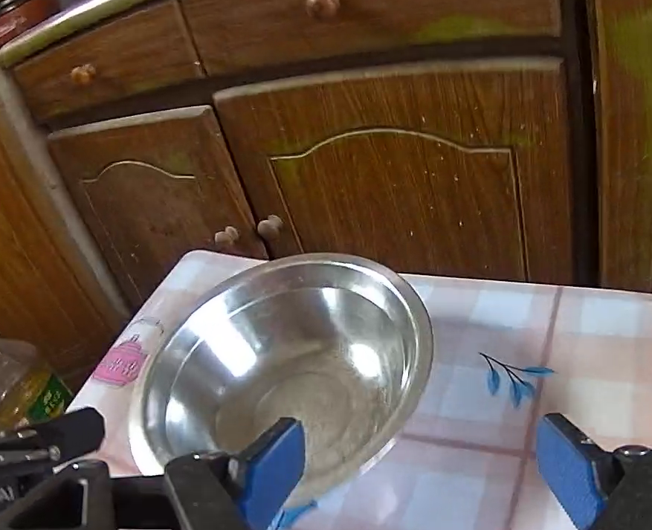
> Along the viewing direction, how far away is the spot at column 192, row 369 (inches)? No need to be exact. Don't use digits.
thirteen inches
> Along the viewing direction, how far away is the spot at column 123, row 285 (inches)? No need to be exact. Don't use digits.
thirty-seven inches
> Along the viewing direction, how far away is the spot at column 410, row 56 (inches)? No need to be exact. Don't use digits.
eighteen inches
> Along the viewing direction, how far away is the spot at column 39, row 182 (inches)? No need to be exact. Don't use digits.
thirty-two inches
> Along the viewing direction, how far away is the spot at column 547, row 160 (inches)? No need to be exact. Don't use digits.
eighteen inches
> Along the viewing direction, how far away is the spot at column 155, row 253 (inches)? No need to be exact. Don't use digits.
thirty-two inches
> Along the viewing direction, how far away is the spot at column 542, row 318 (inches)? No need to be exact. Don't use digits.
twelve inches
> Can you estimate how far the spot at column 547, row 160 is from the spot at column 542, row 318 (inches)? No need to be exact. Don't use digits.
eight inches
